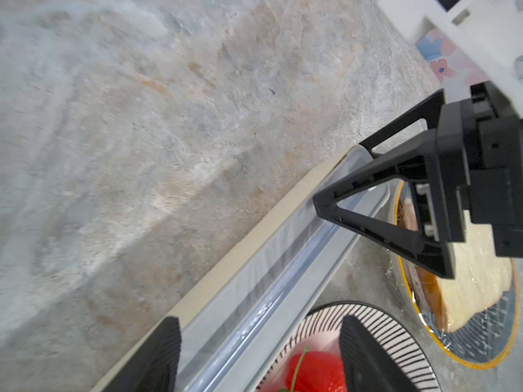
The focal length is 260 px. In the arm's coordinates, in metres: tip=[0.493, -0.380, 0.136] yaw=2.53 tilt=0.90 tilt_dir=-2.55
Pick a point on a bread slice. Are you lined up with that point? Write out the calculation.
Bread slice: pixel (479, 282)
Where the gripper would land, going straight down: (220, 309)
Error right in the picture: about 0.280 m
Error up in the picture: about 0.010 m
Picture right, in the arm's axes = (cos(yaw), sin(yaw)) = (cos(2.53), sin(2.53)) = (-0.819, 0.574)
Picture up, in the arm's axes = (-sin(yaw), cos(yaw)) = (-0.574, -0.819)
Move = error right * picture right + error up * picture up = 0.280 * (-0.819, 0.574) + 0.010 * (-0.574, -0.819) = (-0.235, 0.153) m
Goal = tip + move = (0.493, -0.380) + (-0.235, 0.153) = (0.258, -0.227) m
Length of the move = sqrt((-0.235)^2 + 0.153^2) = 0.280 m
Lined up (within 0.02 m)? 0.280 >= 0.02, so no
